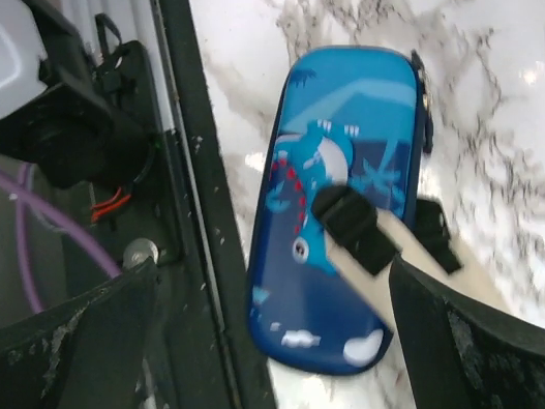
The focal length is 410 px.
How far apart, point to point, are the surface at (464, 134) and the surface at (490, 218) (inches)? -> 2.5 in
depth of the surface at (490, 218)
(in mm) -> 272 mm
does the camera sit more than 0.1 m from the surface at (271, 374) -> yes
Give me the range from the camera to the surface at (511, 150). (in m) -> 0.274 m
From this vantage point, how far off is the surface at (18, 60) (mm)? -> 193 mm
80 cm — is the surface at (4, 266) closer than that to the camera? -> yes
